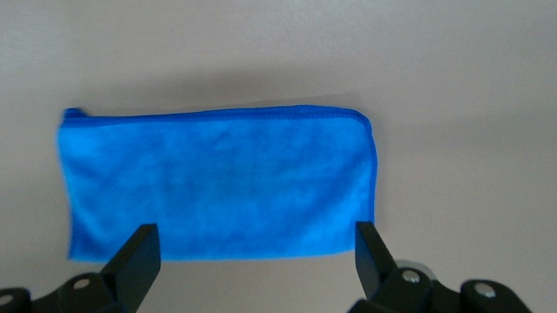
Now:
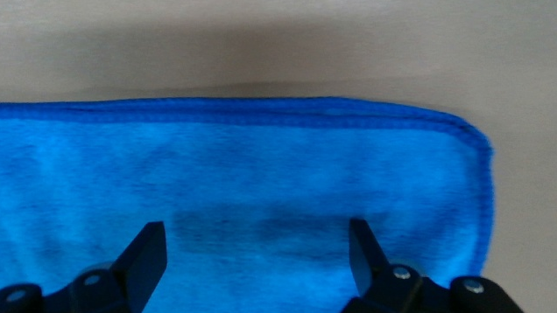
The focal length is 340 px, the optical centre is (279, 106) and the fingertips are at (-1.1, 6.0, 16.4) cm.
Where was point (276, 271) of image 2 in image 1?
[280, 190]
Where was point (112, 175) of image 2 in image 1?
[201, 147]
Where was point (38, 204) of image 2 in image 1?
[164, 163]
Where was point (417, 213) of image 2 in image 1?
[344, 158]
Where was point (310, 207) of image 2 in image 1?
[294, 158]
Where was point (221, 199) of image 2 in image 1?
[252, 156]
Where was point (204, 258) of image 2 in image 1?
[245, 187]
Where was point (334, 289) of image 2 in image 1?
[309, 200]
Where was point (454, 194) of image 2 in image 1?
[360, 147]
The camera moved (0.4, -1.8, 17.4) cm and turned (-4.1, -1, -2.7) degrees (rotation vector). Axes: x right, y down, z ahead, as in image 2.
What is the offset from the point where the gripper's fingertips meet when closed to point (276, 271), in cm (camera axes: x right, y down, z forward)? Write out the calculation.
Match in image 1: (280, 190)
Lens distortion: small
With the camera's turn undone = (280, 190) rotated by (4.1, 1, 2.7) degrees = (283, 165)
Parallax in y = 165 - 271 = -106 px
Pixels from centre = 165 - 106 = 59 px
Depth = (focal length × move down - pixels from centre × move ahead) / parallax = (340 × (-1.8) - 59 × 17.4) / (-106) = (-612 - 1026.6) / (-106) = -1638.6 / (-106) = 15.5 cm
Right of the camera = (x - centre x) × depth / focal length = (276 - 279) × 15.5 / 340 = -0.1 cm
Down from the camera = (y - centre y) × depth / focal length = (271 - 106) × 15.5 / 340 = 7.5 cm
From the fingertips = (right, down, depth) - fingertips = (-0.1, 7.5, 15.5) - (-1.1, 6.0, 16.4) = (1.0, 1.5, -0.9) cm
Would closing now pinch that exact spot? maybe
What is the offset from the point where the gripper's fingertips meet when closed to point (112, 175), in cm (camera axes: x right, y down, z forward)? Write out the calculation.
Match in image 1: (201, 147)
Lens distortion: small
With the camera's turn undone = (201, 147) rotated by (4.1, 1, 2.7) degrees = (206, 119)
Parallax in x = 206 - 112 = 94 px
Pixels from centre = 206 - 279 = -73 px
Depth = (focal length × move right - pixels from centre × move ahead) / parallax = (340 × 0.4 - (-73) × 17.4) / 94 = (136 - (-1270.2)) / 94 = 1406.2 / 94 = 15.0 cm
Right of the camera = (x - centre x) × depth / focal length = (112 - 279) × 15.0 / 340 = -7.4 cm
Down from the camera = (y - centre y) × depth / focal length = (175 - 106) × 15.0 / 340 = 3.0 cm
From the fingertips = (right, down, depth) - fingertips = (-7.4, 3.0, 15.0) - (-1.1, 6.0, 16.4) = (-6.3, -3.0, -1.4) cm
Would closing now pinch that exact spot? no
